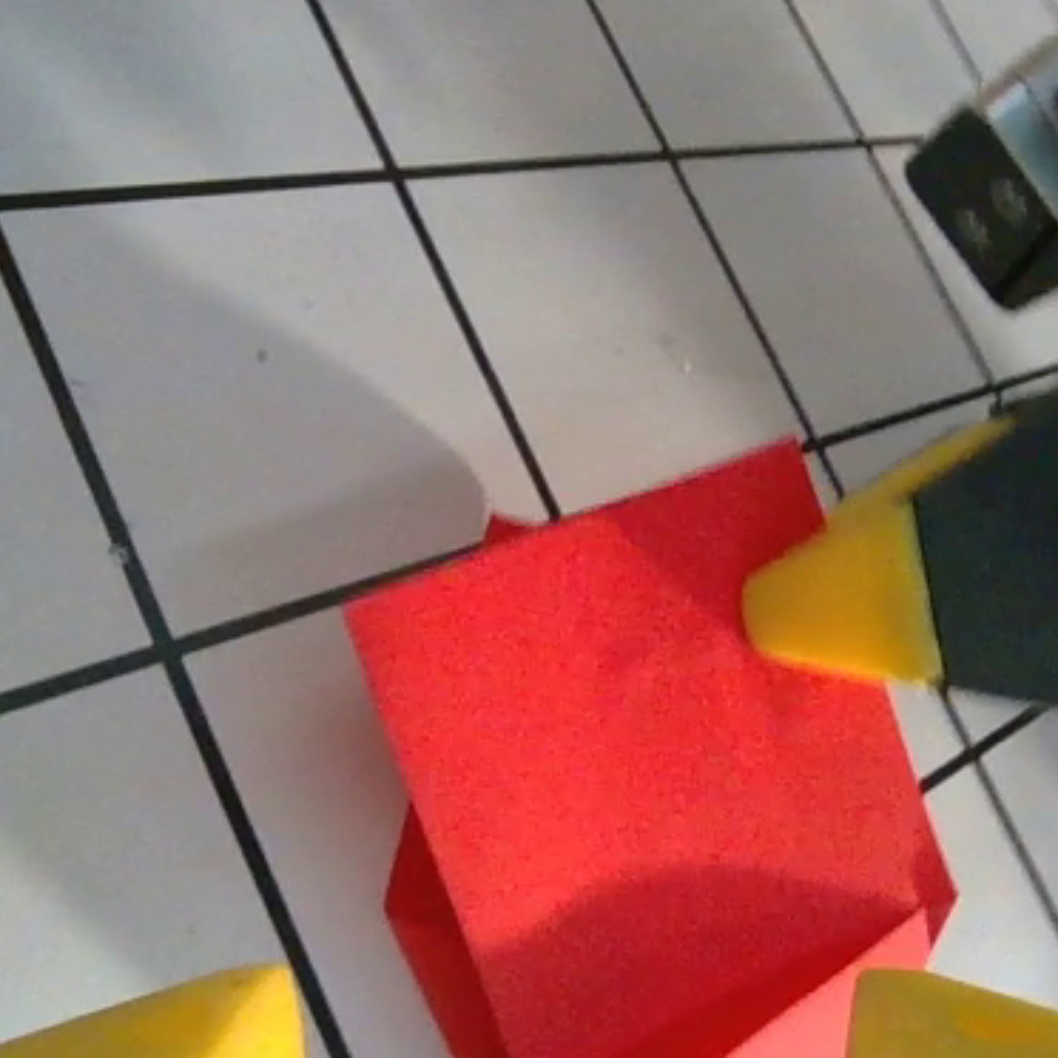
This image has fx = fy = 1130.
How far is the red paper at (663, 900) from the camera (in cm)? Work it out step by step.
Real size ≈ 10.7 cm
Endpoints: (422, 984), (922, 812)
Size in pixels = √((922 − 422)² + (984 − 812)²) = 529 px
Distance from the camera = focal length × real size ÷ size in pixels = 1130 × 10.7 ÷ 529 = 22.9 cm
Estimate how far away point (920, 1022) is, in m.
0.08
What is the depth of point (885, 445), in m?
0.35
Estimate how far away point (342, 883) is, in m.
0.22
